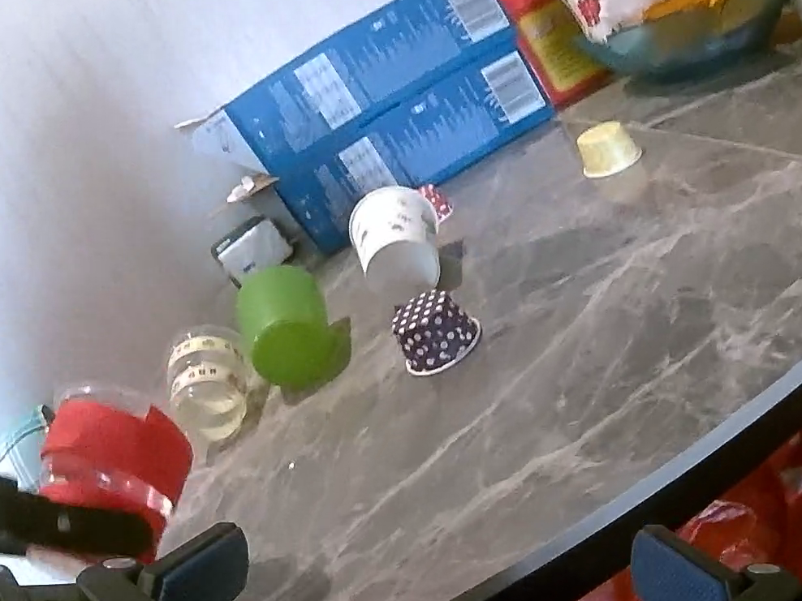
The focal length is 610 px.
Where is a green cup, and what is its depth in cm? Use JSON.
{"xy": [292, 345], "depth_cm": 39.1}
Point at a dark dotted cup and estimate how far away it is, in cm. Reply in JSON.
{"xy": [437, 333], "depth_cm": 32.1}
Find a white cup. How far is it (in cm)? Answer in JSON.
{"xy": [391, 224], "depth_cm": 39.9}
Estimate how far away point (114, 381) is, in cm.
86.6
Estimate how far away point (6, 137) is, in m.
0.66
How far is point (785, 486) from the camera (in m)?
0.34
